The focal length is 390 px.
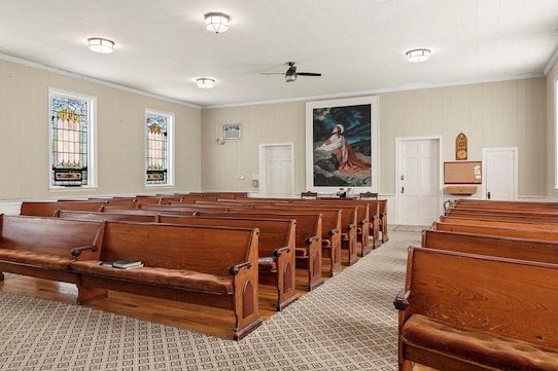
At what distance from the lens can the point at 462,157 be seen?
915cm

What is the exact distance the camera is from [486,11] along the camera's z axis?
17.5ft

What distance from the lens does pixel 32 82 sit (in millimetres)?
7537

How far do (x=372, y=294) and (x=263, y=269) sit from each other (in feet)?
4.24

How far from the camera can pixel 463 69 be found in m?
8.15

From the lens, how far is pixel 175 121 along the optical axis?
36.7 ft

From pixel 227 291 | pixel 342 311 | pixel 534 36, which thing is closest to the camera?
pixel 227 291

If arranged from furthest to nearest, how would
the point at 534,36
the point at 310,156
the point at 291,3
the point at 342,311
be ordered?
the point at 310,156 → the point at 534,36 → the point at 291,3 → the point at 342,311

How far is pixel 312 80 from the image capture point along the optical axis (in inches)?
356

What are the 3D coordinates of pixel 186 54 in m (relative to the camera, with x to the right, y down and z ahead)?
(-1.70, -2.42, 7.15)

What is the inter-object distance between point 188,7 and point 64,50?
313cm

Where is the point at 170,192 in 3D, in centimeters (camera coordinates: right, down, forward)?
(-306, 20, 1092)

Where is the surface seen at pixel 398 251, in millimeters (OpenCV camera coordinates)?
(1985, 1090, 6415)

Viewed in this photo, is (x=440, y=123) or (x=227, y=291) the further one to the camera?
(x=440, y=123)

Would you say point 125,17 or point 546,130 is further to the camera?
point 546,130

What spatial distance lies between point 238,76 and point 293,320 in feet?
21.4

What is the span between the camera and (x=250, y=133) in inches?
459

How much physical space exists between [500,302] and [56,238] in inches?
168

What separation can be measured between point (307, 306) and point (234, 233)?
105cm

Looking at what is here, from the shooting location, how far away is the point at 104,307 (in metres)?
3.70

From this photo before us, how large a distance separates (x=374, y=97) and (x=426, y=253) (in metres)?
8.26

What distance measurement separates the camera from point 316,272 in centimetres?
439

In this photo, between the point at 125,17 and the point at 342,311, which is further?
the point at 125,17
